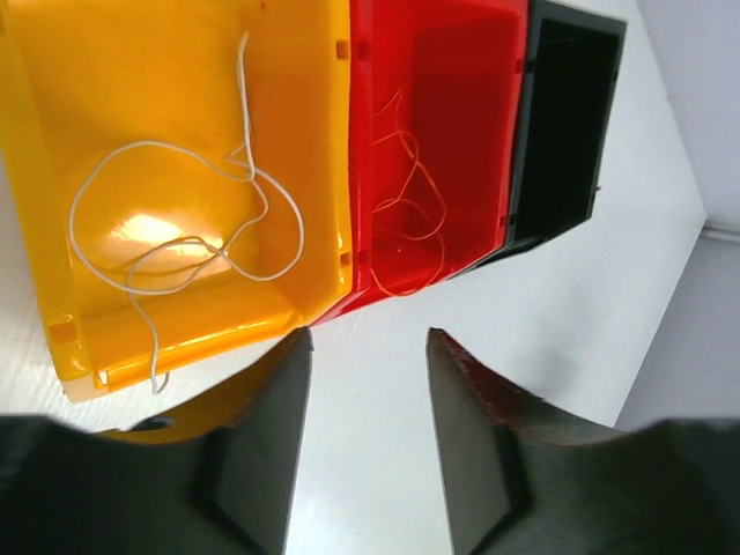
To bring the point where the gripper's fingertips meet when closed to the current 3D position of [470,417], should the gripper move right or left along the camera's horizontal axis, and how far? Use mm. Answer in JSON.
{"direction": "right", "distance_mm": 19}

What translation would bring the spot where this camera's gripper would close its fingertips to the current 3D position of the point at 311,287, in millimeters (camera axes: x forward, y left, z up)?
(79, 29, 16)

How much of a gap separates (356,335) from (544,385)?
354 millimetres

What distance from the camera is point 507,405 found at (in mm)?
83

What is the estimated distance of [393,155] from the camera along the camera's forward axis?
12.02 inches

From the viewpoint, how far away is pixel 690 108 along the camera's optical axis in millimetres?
576

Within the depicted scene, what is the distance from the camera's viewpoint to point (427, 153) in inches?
11.95

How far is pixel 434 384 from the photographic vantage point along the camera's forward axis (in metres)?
0.130

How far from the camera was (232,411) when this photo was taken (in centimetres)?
8.1

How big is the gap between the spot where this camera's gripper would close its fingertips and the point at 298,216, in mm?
93

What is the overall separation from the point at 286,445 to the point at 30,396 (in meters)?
0.177

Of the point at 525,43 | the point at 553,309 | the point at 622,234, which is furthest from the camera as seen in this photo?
the point at 622,234

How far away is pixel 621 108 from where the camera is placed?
1.648ft

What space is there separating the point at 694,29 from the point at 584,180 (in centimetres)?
26.6

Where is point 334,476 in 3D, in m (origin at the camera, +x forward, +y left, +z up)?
(0.371, 0.031, -0.158)

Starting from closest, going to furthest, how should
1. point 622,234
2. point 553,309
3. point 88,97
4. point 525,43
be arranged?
point 88,97 → point 525,43 → point 553,309 → point 622,234

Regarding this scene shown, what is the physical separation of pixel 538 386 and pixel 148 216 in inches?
19.90

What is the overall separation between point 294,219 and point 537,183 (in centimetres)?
23.9

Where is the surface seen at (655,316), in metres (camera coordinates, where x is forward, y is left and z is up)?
(0.817, -0.513, -0.057)

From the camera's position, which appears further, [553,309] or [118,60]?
[553,309]

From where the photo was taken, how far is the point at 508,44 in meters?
0.245

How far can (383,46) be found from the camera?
0.274 meters

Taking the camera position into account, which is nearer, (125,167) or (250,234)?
(125,167)

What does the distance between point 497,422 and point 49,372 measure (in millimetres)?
225

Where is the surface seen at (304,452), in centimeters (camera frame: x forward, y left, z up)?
(34.0, 5.1, -12.6)

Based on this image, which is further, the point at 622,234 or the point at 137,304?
the point at 622,234

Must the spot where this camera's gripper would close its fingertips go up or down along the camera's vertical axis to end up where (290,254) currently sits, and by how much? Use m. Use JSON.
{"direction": "up", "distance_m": 0.033}
